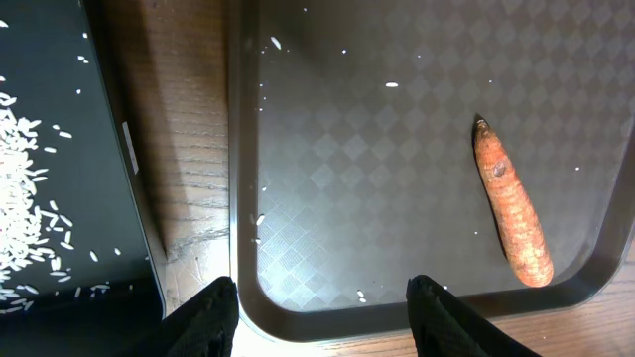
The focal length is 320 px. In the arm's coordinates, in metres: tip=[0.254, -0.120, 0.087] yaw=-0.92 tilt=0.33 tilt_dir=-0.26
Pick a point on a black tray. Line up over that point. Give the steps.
Black tray: pixel (353, 172)
Spot straight below the gripper: (275, 195)
Gap right in the picture ≈ 0.046 m
Gap up in the picture ≈ 0.011 m
Picture right, in the arm's axes = (cos(yaw), sin(yaw)) = (cos(-0.92), sin(-0.92)) = (0.606, -0.796)
Picture up, in the arm's axes = (-sin(yaw), cos(yaw)) = (0.796, 0.606)
Move = gap right × picture right + gap up × picture up = 0.046 × (0.606, -0.796) + 0.011 × (0.796, 0.606) = (0.037, -0.030) m
Goal = tip + move = (0.254, -0.120) + (0.037, -0.030) = (0.291, -0.150) m
Length of the move = √(0.037² + (-0.030)²) = 0.048 m
Lined up before moving (within 0.02 m)? 0.048 ≥ 0.02, so no
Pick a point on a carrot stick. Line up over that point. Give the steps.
Carrot stick: pixel (517, 217)
Spot straight below the gripper: (275, 195)
Gap right in the picture ≈ 0.153 m
Gap up in the picture ≈ -0.020 m
Picture right, in the arm's axes = (cos(yaw), sin(yaw)) = (cos(-0.92), sin(-0.92)) = (0.606, -0.796)
Picture up, in the arm's axes = (-sin(yaw), cos(yaw)) = (0.796, 0.606)
Move = gap right × picture right + gap up × picture up = 0.153 × (0.606, -0.796) + (-0.020) × (0.796, 0.606) = (0.077, -0.134) m
Goal = tip + move = (0.254, -0.120) + (0.077, -0.134) = (0.331, -0.254) m
Length of the move = √(0.077² + (-0.134)²) = 0.155 m
Lined up before moving (within 0.02 m)? 0.155 ≥ 0.02, so no
